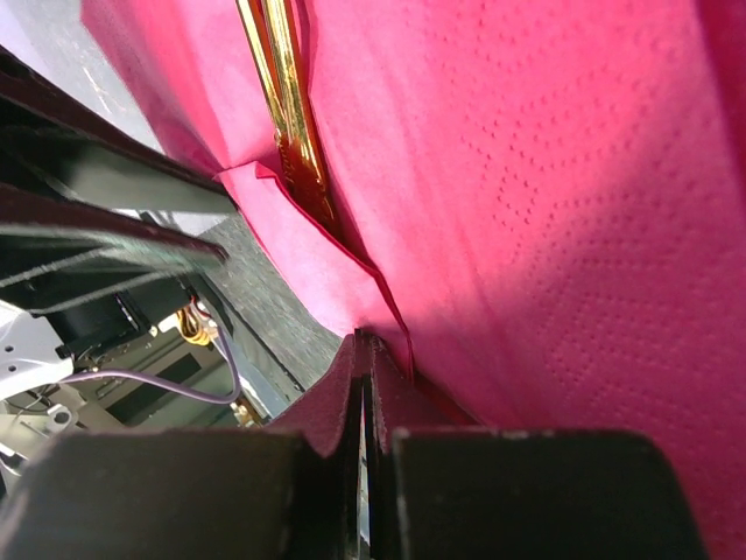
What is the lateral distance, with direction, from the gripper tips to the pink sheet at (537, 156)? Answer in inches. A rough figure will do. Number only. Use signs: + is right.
+1
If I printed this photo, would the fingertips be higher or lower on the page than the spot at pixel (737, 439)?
higher
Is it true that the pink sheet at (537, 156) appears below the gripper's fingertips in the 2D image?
no
